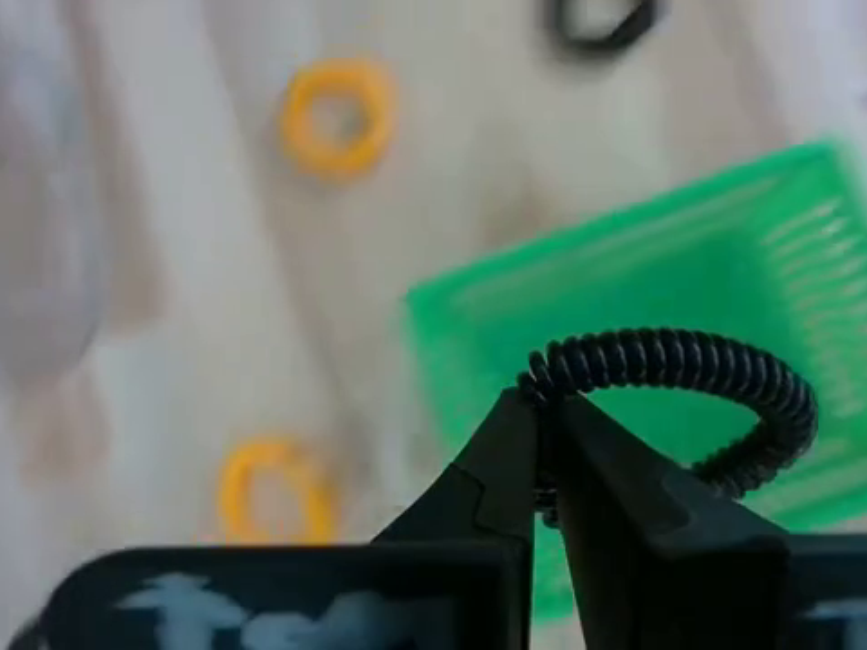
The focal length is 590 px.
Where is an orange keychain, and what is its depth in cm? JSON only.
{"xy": [270, 454], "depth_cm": 24.2}
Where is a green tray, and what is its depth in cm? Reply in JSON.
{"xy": [746, 259], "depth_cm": 23.4}
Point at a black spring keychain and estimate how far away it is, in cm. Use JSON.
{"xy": [605, 46], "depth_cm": 25.0}
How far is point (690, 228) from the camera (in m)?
0.213
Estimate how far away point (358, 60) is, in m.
0.258
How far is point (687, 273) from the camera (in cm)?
23.7
